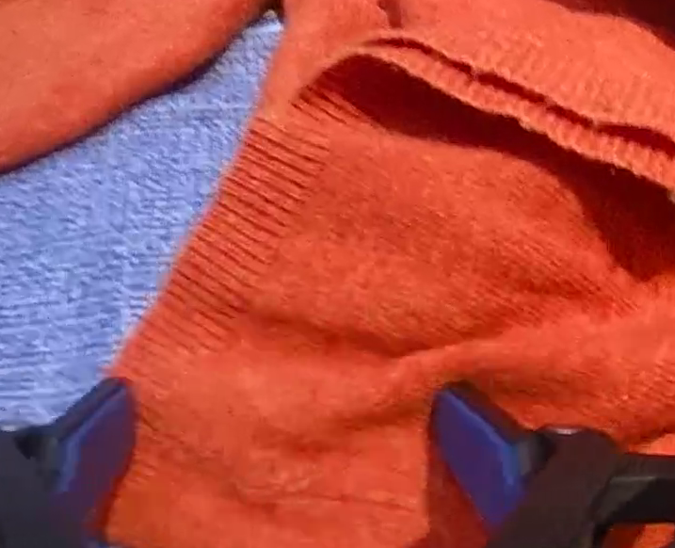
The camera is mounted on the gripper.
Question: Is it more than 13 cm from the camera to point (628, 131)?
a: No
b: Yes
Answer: b

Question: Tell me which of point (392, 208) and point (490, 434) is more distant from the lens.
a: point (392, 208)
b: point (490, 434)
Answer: a

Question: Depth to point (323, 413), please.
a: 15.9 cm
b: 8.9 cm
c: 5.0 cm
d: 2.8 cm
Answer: a

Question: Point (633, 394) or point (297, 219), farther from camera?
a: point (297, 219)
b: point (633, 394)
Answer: a

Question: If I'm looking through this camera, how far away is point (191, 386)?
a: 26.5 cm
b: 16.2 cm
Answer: b

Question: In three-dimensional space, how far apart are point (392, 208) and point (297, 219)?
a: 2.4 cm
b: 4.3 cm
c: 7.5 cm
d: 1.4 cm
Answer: a

